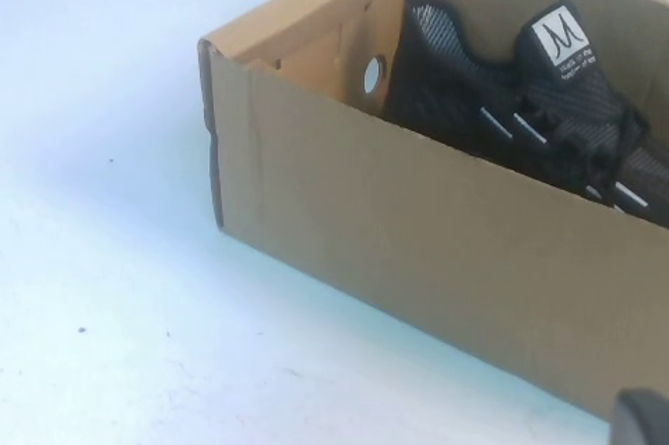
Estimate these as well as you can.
Question: how big is the tongue label lengthwise
Measure in centimetres.
Answer: 3.8

Question: Can I get the width of the tongue label, in centimetres?
Answer: 2.5

Question: Say the depth of the tongue label. Measure in centimetres.
Answer: 49.0

Question: Taking depth into account, what's the distance between the tongue label at [562, 38] and the shoe box at [569, 292], in centimetres?
Answer: 18.3

